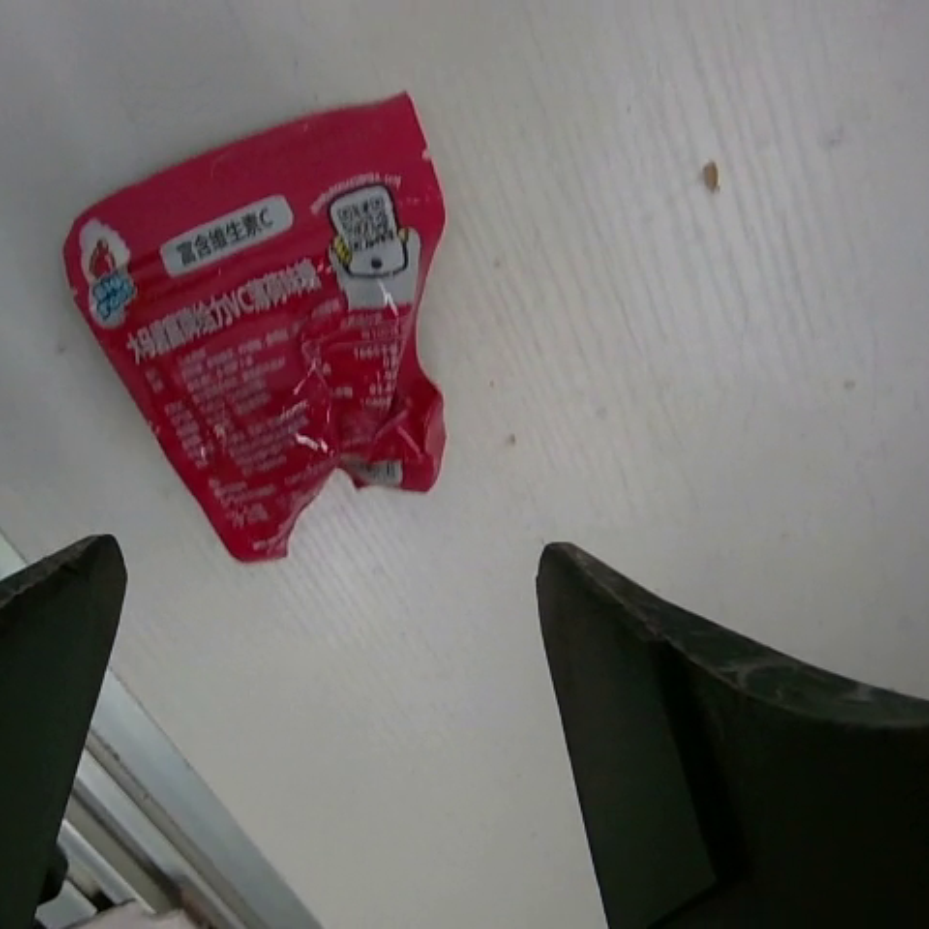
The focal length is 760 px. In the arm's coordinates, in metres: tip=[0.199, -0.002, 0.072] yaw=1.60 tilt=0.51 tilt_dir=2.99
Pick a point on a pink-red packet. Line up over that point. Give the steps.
Pink-red packet: pixel (248, 281)
Spot straight below the gripper: (317, 482)
Error right in the image: about -0.015 m
Error up in the image: about 0.047 m
Image right, in the arm's axes = (cos(yaw), sin(yaw)) = (cos(1.60), sin(1.60)) = (-0.029, 1.000)
Image up, in the arm's axes = (-sin(yaw), cos(yaw)) = (-1.000, -0.029)
Move = error right * image right + error up * image up = -0.015 * (-0.029, 1.000) + 0.047 * (-1.000, -0.029) = (-0.047, -0.016) m
Goal = tip + move = (0.199, -0.002) + (-0.047, -0.016) = (0.152, -0.018) m
Length of the move = sqrt((-0.047)^2 + (-0.016)^2) = 0.050 m
Lined up to begin with (within 0.02 m)? 0.050 >= 0.02, so no
